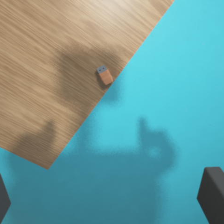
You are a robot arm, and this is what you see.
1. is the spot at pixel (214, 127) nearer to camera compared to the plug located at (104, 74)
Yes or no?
no
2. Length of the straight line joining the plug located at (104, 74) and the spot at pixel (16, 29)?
144mm
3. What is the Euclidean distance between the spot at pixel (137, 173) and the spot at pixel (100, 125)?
143mm
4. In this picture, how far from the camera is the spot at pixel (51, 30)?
276mm
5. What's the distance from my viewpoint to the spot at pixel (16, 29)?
275mm
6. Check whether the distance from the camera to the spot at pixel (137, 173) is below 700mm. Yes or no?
yes
